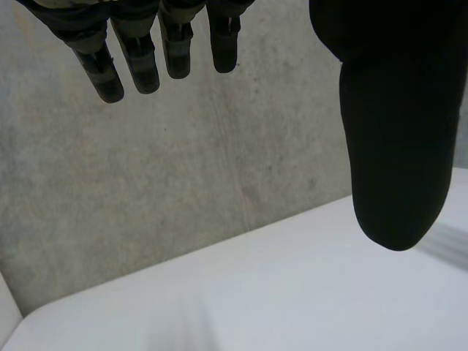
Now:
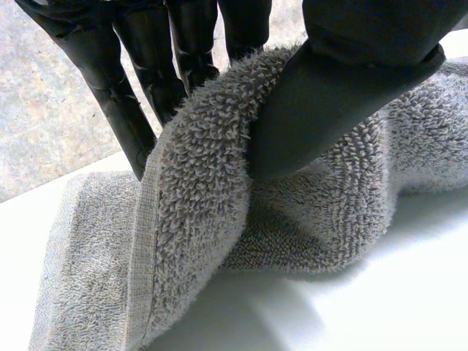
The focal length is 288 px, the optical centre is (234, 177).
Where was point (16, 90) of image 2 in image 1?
[103, 199]
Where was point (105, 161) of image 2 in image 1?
[165, 267]
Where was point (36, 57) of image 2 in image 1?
[125, 173]
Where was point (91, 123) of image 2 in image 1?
[158, 229]
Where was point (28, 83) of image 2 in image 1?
[114, 194]
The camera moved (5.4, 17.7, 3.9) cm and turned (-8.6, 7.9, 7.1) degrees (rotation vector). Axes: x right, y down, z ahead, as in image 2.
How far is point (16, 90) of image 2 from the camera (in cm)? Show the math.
Match in image 1: (103, 199)
Lens distortion: small
Corrected for the turn = (103, 199) rotated by (8.6, -7.9, -7.1) degrees = (54, 176)
Parallax in y = 176 - 90 = 86 px
Pixels from centre = 176 - 177 = -1 px
Depth = (focal length · move down - pixels from centre · move ahead) / parallax = (288 · 17.7 - (-1) · 3.9) / 86 = (5097.6 - (-3.9)) / 86 = 5101.5 / 86 = 59.3 cm
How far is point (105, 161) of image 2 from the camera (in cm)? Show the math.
Match in image 1: (165, 267)
Lens distortion: small
Corrected for the turn = (165, 267) rotated by (8.6, -7.9, -7.1) degrees = (134, 234)
Parallax in y = 234 - 161 = 73 px
Pixels from centre = 234 - 177 = 57 px
Depth = (focal length · move down - pixels from centre · move ahead) / parallax = (288 · 17.7 - 57 · 3.9) / 73 = (5097.6 - 222.3) / 73 = 4875.3 / 73 = 66.8 cm
